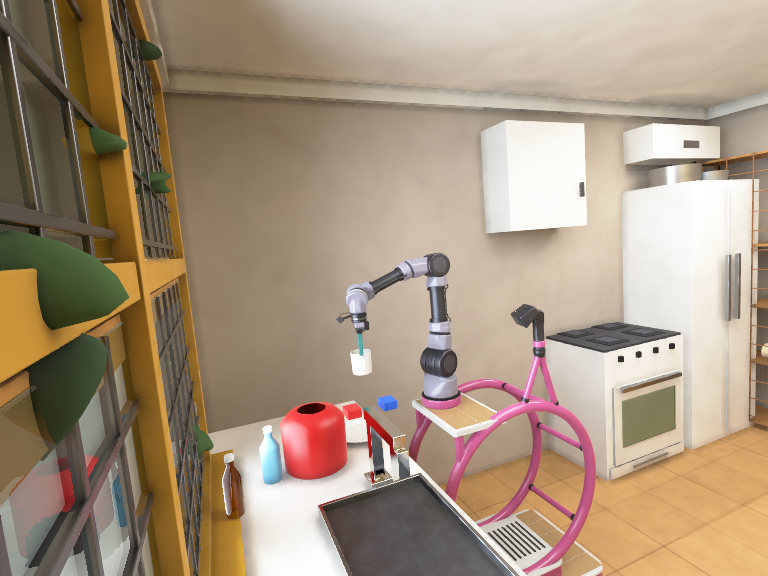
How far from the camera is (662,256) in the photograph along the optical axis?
3.18 metres

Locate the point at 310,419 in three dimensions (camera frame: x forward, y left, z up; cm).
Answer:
(149.8, 26.5, -47.5)

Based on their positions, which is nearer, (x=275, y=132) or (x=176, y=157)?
(x=176, y=157)

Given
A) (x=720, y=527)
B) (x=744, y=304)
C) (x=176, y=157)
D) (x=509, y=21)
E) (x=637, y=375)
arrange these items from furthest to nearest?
(x=744, y=304) > (x=637, y=375) > (x=720, y=527) > (x=176, y=157) > (x=509, y=21)

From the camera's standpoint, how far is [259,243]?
93.10 inches

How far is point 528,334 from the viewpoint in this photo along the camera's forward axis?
3163 mm

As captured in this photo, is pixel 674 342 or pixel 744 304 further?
pixel 744 304

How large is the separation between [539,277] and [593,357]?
2.271 feet

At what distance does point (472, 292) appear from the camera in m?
2.94

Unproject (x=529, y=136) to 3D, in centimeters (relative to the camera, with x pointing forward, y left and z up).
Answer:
(270.4, -94.8, 98.7)

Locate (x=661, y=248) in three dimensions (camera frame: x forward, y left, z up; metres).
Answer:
(3.183, -2.129, 0.303)

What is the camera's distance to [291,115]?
7.818 ft

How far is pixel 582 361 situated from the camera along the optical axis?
2.92 metres

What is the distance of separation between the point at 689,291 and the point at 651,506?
152.0 centimetres

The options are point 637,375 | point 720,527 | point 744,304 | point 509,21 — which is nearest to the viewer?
point 509,21

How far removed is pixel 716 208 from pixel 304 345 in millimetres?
3119

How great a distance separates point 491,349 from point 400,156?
151.0cm

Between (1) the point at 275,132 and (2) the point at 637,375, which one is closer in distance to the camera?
(1) the point at 275,132

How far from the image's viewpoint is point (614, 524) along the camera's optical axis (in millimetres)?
2429

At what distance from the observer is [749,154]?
320.0 cm

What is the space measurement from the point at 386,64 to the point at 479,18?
57.5 cm

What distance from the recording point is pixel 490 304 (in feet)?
9.87

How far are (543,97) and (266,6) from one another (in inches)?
83.97
